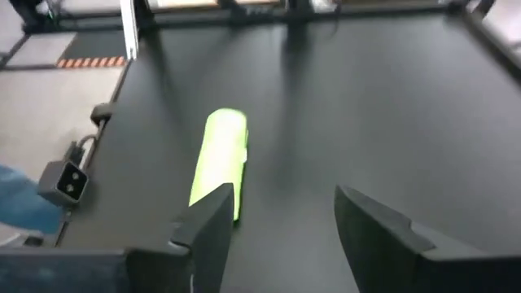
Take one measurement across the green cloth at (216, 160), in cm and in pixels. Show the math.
Real span ≈ 6.1 cm
Edge pixels: (198, 157), (242, 166)
Span in pixels = sqrt((242 - 198)^2 + (166 - 157)^2) = 45 px
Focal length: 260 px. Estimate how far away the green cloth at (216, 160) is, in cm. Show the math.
Depth = focal length * real span / span in pixels = 260 * 6.1 / 45 = 35.2 cm
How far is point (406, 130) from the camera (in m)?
0.410
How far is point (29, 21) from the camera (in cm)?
65.9
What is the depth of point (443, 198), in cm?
33.8
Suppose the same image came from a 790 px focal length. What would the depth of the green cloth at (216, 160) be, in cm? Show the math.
Depth = focal length * real span / span in pixels = 790 * 6.1 / 45 = 107.1 cm
